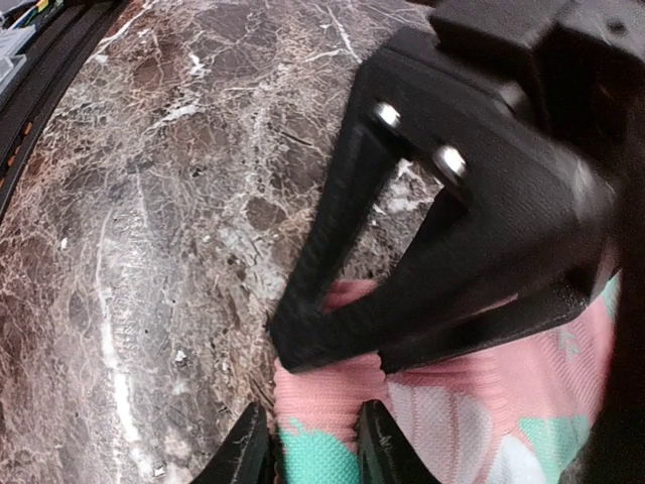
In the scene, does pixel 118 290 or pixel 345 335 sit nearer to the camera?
pixel 345 335

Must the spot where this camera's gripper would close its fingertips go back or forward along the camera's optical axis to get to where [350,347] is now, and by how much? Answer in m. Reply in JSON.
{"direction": "back", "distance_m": 0.025}

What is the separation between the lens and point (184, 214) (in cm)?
13.7

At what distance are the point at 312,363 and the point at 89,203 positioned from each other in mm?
122

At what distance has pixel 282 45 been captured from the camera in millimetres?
215

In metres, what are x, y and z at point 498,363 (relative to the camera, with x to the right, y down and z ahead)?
(0.072, 0.047, 0.116)

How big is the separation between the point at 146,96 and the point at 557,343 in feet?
0.816

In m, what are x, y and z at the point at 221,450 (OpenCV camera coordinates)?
(-0.021, 0.047, 0.067)

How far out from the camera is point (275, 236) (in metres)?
0.141

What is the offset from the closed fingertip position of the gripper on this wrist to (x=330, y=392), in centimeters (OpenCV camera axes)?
(0.5, -0.5, 0.7)

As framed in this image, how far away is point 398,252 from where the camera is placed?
0.486 feet

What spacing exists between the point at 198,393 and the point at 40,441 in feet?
0.213

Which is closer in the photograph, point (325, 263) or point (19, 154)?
point (325, 263)

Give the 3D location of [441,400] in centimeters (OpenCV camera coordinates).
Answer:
(4.5, 5.5, 10.7)

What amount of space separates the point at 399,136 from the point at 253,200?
92mm

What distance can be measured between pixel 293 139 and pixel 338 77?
0.233ft

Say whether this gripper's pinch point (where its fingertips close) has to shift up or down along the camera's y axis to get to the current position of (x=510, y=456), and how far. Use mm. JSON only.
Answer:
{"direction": "down", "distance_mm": 26}

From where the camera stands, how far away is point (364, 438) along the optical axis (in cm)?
8.5

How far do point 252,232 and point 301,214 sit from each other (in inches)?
0.91

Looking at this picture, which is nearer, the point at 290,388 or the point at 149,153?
the point at 290,388

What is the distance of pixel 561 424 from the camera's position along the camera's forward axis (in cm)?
10.5

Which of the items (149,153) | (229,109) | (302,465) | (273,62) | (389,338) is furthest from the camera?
(273,62)

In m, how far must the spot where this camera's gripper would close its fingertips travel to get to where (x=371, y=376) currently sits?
0.024

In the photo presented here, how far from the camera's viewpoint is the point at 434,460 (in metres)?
0.095

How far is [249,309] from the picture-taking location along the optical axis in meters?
0.124

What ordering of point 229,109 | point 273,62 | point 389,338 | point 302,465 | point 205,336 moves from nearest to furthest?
point 389,338
point 302,465
point 205,336
point 229,109
point 273,62

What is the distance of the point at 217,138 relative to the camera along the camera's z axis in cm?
16.1
